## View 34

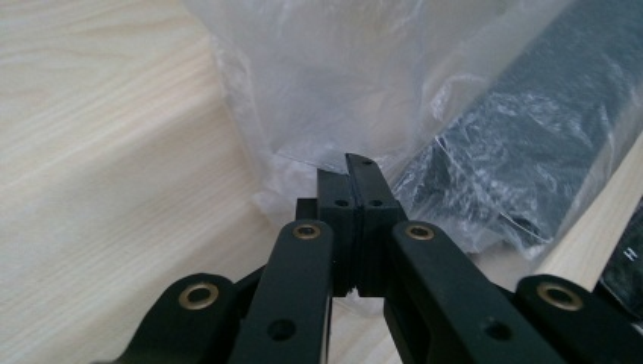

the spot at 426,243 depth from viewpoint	7.2 centimeters
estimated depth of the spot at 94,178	13.2 centimeters
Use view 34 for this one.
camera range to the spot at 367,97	17.3 centimeters
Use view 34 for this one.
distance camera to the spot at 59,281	11.5 centimeters
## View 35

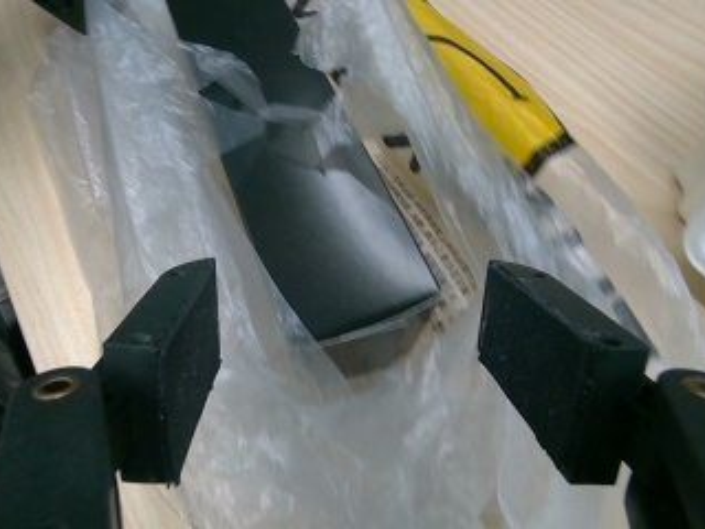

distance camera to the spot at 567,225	16.7 centimeters
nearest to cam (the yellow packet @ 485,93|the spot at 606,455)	The spot at 606,455
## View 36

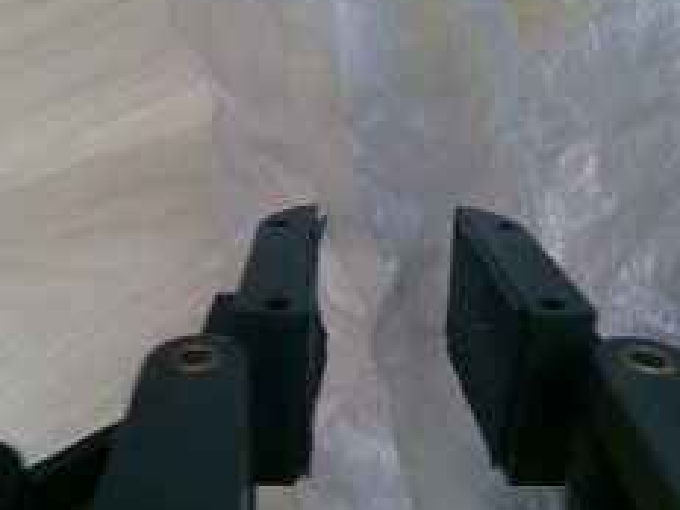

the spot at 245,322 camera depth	8.1 centimeters
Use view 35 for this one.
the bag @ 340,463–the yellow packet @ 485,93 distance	14.4 centimeters
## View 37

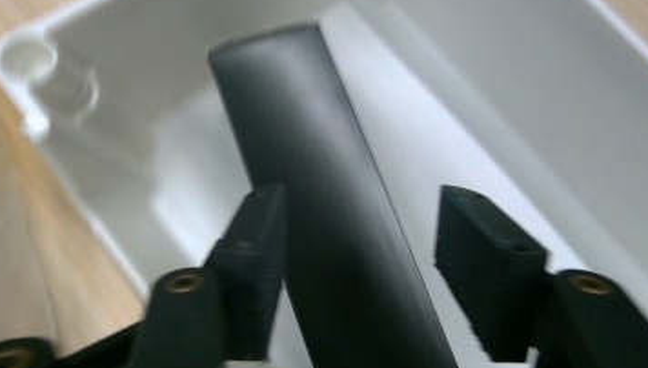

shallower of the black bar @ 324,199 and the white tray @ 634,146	The black bar
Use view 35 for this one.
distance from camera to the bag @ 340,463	16.1 centimeters
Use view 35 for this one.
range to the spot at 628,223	17.0 centimeters
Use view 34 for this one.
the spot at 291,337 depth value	4.8 centimeters
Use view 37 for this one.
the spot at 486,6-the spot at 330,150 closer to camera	The spot at 330,150
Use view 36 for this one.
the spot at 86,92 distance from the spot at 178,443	21.8 centimeters
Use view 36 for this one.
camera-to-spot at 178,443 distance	6.0 centimeters
